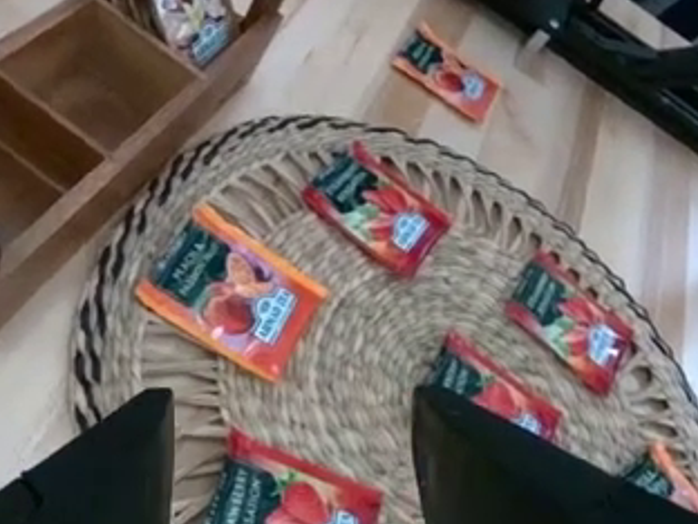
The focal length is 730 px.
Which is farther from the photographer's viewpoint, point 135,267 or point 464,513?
point 135,267

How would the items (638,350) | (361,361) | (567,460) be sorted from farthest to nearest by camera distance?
1. (638,350)
2. (361,361)
3. (567,460)

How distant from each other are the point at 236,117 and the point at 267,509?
22.8cm

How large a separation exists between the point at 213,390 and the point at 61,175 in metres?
0.12

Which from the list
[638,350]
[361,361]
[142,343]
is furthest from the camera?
[638,350]

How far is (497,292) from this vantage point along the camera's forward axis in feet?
1.43

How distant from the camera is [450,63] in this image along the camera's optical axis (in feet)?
1.84

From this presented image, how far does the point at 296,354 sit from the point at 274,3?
192mm

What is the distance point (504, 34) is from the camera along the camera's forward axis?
0.63 m

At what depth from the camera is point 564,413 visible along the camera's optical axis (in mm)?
409

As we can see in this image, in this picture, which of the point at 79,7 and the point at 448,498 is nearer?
the point at 448,498

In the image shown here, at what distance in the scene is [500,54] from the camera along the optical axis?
612 mm

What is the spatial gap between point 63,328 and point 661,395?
1.152 ft

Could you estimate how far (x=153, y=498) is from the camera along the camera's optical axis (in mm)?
84

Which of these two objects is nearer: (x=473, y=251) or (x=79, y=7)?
(x=79, y=7)

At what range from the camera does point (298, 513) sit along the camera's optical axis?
11.59 inches

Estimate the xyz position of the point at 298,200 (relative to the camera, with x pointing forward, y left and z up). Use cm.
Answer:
(39.9, 2.9, 3.3)

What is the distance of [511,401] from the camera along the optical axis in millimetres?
388

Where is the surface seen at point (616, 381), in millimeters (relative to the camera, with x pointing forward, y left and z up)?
(447, -153, -70)

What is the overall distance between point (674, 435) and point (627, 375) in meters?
0.04

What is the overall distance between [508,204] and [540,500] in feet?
1.41

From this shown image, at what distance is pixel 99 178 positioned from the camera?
0.28 meters

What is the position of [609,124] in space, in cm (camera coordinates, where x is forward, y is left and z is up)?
(63.4, -20.7, 11.1)
